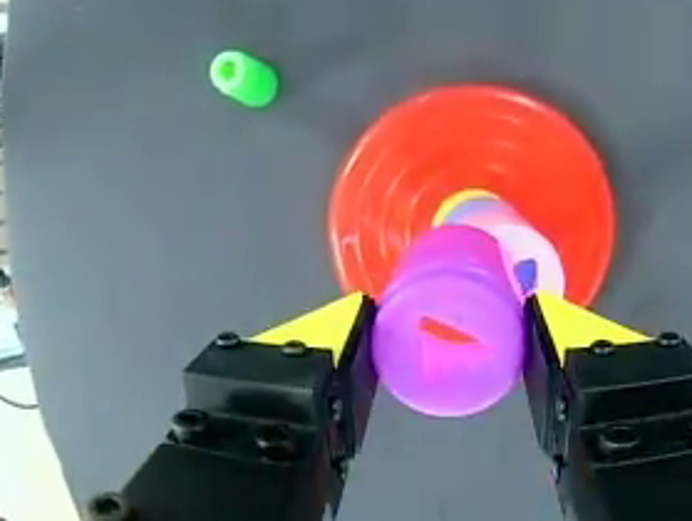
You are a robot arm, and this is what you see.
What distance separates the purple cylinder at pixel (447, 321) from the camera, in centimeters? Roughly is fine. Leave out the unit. 9
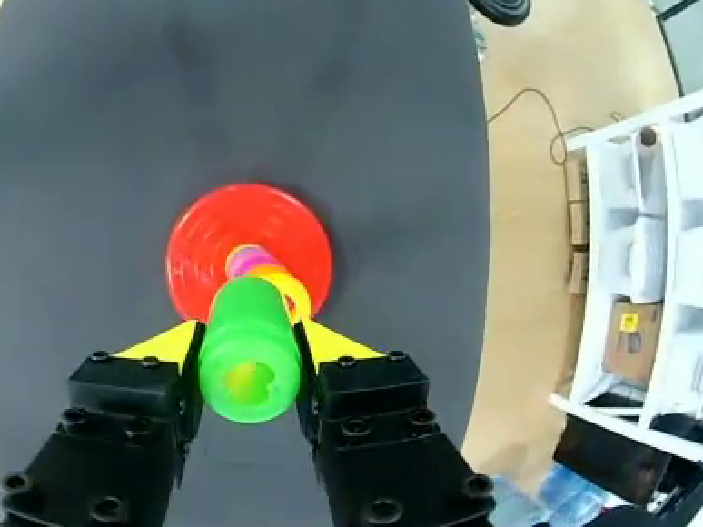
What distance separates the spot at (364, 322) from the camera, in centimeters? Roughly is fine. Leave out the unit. 43
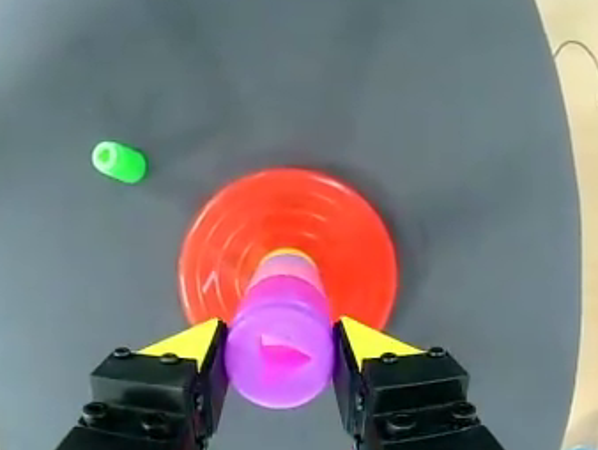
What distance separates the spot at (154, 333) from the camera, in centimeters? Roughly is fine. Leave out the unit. 30
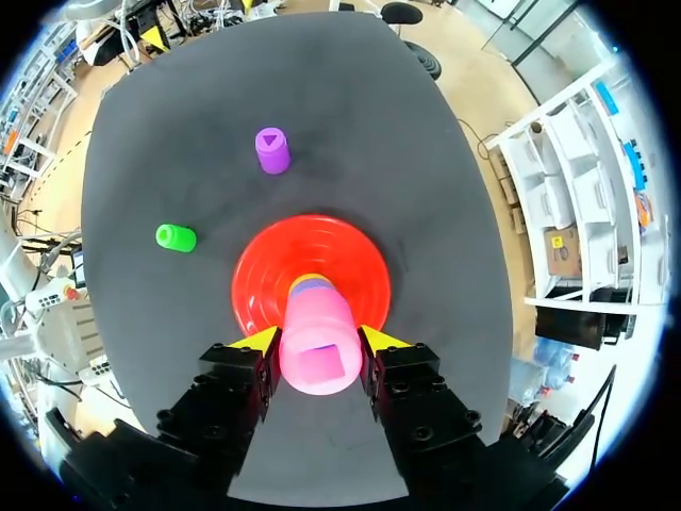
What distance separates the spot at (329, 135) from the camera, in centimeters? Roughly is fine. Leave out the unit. 26
